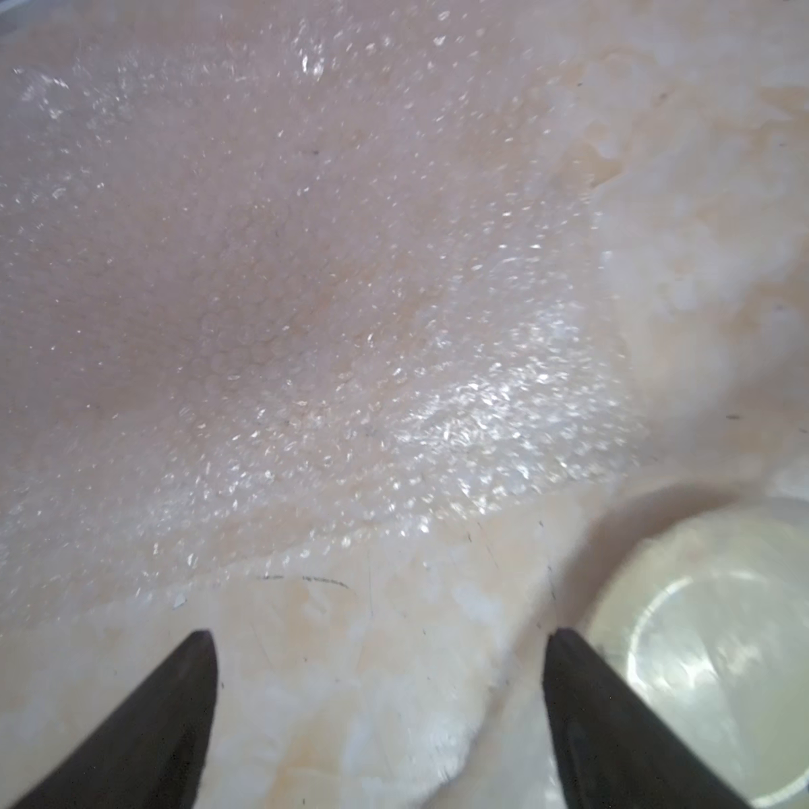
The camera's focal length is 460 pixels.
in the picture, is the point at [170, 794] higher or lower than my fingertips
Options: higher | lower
lower
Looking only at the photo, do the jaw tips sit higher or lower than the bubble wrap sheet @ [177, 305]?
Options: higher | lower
lower
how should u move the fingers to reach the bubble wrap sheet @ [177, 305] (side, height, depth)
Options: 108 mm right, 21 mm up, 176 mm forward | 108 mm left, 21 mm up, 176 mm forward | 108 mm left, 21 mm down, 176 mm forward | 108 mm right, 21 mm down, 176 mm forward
108 mm left, 21 mm up, 176 mm forward
